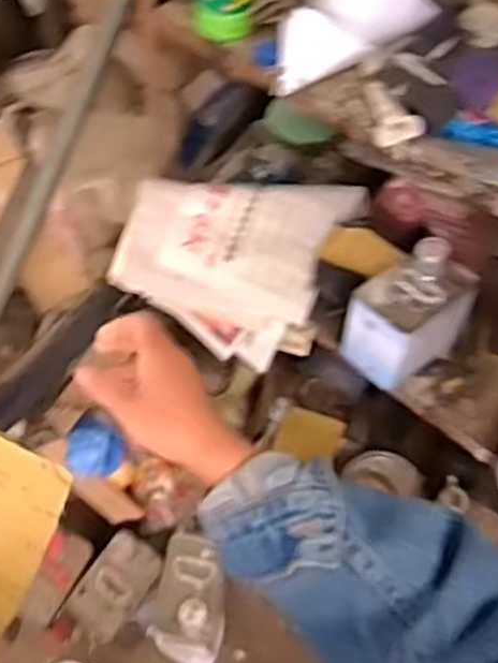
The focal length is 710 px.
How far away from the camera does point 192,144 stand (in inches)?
60.83

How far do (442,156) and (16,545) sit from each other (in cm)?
60.7

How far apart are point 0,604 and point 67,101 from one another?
3.544 ft

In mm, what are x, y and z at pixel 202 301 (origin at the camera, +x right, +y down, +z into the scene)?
(-84, -53, 1202)

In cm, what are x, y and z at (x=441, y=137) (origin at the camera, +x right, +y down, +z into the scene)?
(21.4, -22.3, 83.0)

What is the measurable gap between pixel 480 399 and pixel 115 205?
76.6 centimetres

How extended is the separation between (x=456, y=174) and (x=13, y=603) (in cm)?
62.7

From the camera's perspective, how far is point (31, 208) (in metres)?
1.420

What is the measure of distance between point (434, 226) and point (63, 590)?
0.932 meters

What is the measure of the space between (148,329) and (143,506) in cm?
84.0

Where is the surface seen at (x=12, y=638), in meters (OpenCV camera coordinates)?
(-0.475, 0.604, 1.414)

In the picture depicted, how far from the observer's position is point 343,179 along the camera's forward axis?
1340 millimetres

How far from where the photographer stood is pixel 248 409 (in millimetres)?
1561

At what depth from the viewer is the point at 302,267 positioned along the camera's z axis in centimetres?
122.8

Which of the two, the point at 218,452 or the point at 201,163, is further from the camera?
the point at 201,163

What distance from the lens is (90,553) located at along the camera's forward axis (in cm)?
133.7

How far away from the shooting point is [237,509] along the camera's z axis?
1.519ft

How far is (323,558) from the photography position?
433 millimetres

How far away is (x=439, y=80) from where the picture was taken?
0.814 meters
